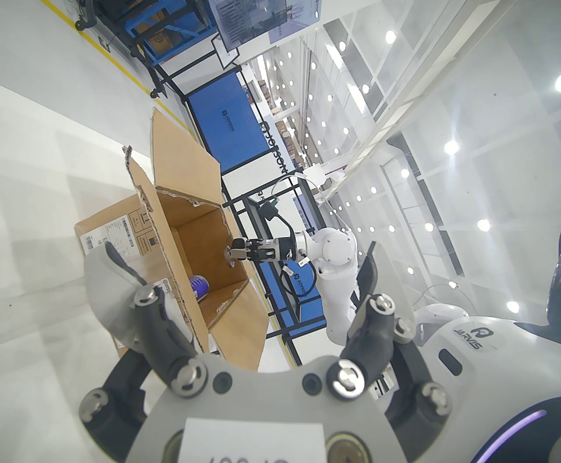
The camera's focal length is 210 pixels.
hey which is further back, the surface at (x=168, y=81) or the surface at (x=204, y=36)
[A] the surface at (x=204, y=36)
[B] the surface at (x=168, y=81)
[B] the surface at (x=168, y=81)
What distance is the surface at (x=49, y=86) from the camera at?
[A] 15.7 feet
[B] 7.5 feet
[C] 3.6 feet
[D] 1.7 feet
[C] 3.6 feet
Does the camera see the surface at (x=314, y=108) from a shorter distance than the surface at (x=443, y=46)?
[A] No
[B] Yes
[A] No
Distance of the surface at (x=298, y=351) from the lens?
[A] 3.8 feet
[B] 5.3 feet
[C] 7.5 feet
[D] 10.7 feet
[D] 10.7 feet
